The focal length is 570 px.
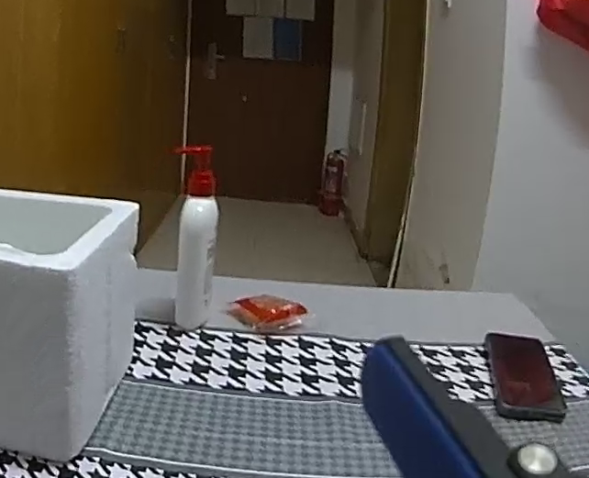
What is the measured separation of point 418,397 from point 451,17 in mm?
2010

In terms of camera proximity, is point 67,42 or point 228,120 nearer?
point 67,42

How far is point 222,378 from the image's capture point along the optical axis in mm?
531

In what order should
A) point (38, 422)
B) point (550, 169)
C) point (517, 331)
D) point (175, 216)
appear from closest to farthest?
point (38, 422), point (517, 331), point (550, 169), point (175, 216)

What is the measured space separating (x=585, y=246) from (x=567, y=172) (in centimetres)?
24.3

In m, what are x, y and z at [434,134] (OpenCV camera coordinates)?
(0.547, -0.376, 2.082)

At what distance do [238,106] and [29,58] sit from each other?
2631 mm

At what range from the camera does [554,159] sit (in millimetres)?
1508

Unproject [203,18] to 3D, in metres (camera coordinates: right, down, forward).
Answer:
(-0.612, -1.591, 3.825)

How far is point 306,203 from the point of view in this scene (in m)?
4.270

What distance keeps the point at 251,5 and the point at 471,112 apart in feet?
8.580

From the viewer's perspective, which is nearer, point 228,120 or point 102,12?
point 102,12

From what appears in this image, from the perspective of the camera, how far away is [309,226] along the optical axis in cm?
377.0

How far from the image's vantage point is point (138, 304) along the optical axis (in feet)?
2.154

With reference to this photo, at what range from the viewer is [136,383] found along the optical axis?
499mm

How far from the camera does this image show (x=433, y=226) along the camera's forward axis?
205.3cm

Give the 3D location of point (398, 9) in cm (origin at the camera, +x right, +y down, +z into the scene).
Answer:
(61.2, -117.8, 280.5)

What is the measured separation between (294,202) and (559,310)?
110.49 inches

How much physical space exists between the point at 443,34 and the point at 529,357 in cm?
163.7

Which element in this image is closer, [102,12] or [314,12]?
[102,12]

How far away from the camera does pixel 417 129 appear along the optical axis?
2312 millimetres

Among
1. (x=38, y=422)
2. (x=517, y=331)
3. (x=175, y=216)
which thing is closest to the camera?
(x=38, y=422)

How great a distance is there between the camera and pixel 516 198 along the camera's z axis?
153.9cm
